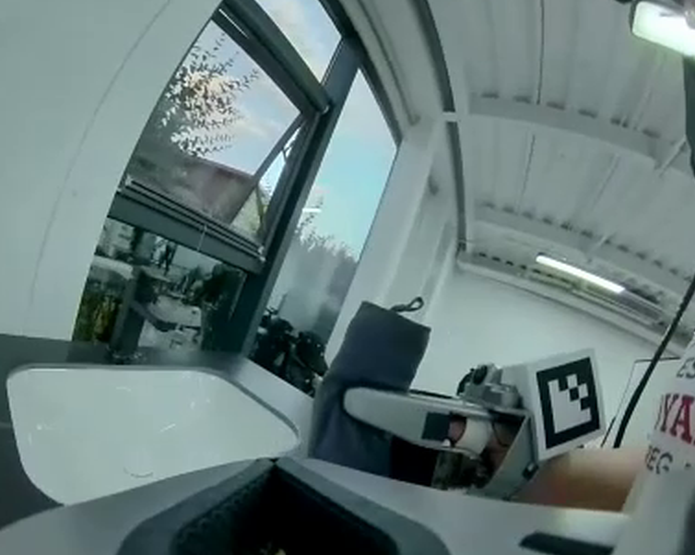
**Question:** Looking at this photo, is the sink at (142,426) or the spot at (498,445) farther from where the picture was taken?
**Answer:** The sink at (142,426).

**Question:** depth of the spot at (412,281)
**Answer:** 290.2 cm.

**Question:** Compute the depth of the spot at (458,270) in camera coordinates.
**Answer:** 443.8 cm.

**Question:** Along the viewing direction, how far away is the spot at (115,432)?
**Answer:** 23.5 cm.

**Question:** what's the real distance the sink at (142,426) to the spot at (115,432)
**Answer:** 4.6 cm.

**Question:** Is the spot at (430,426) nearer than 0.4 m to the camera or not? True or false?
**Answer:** True.

